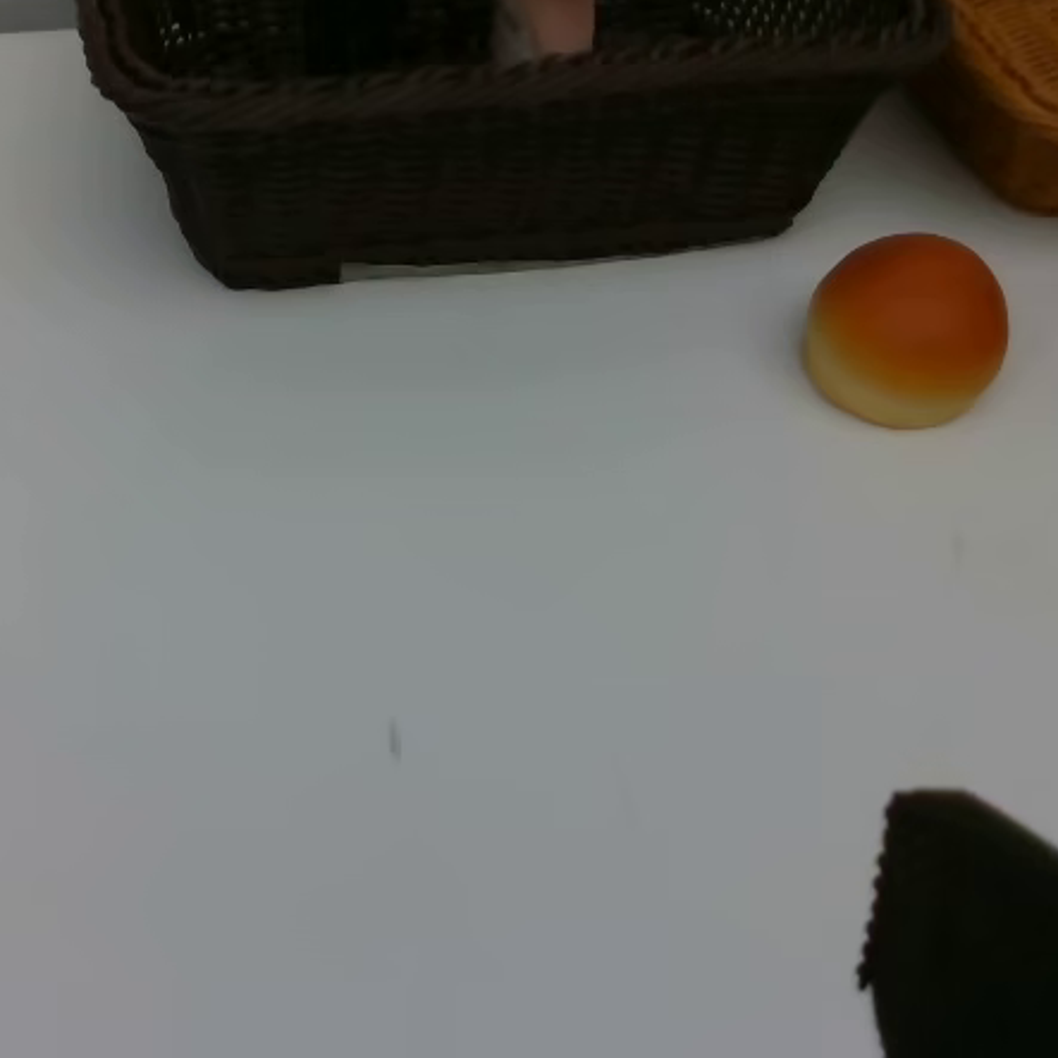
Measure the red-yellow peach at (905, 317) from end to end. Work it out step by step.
True span ~ 6.7 cm
Opposite edges: (905, 235), (905, 428)
Span in pixels = 428 - 235 = 193 px
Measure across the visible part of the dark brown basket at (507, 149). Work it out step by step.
True span ~ 26.1 cm
Opposite edges: (111, 101), (875, 101)
Span in pixels = 875 - 111 = 764 px
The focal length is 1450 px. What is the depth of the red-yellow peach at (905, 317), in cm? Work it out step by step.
Depth = focal length * true span / span in pixels = 1450 * 6.7 / 193 = 50.3 cm
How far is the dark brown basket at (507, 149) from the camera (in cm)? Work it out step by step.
Depth = focal length * true span / span in pixels = 1450 * 26.1 / 764 = 49.5 cm
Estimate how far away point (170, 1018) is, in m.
0.373
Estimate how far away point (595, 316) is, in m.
0.544
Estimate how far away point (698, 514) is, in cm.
48.4
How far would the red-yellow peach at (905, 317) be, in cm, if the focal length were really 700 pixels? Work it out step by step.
Depth = focal length * true span / span in pixels = 700 * 6.7 / 193 = 24.3 cm
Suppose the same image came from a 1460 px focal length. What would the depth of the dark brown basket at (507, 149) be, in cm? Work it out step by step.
Depth = focal length * true span / span in pixels = 1460 * 26.1 / 764 = 49.9 cm
